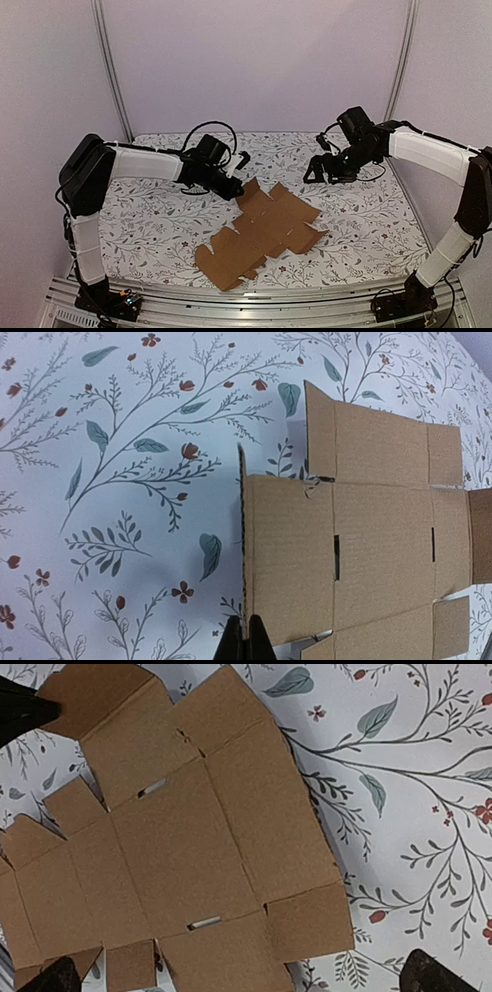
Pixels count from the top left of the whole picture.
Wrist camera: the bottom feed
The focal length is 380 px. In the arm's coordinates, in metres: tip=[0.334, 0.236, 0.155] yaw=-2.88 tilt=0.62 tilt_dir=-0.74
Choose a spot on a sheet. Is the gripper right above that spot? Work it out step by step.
Sheet: at (190, 844)
Where the gripper would land: (318, 891)
Offset right in the image ≈ -0.089 m
Offset up in the image ≈ 0.027 m
Image right, in the arm's axes = (cos(yaw), sin(yaw)) = (cos(-2.88), sin(-2.88)) = (-0.966, -0.259)
Image up, in the arm's axes = (-sin(yaw), cos(yaw)) = (0.259, -0.966)
Move = offset right * image right + offset up * image up = -0.089 * (-0.966, -0.259) + 0.027 * (0.259, -0.966) = (0.093, -0.003) m
Goal = tip + move = (0.334, 0.236) + (0.093, -0.003) = (0.427, 0.233) m
Distance to move = sqrt(0.093^2 + (-0.003)^2) = 0.093 m
Lined up (within 0.02 m)? 0.093 >= 0.02, so no
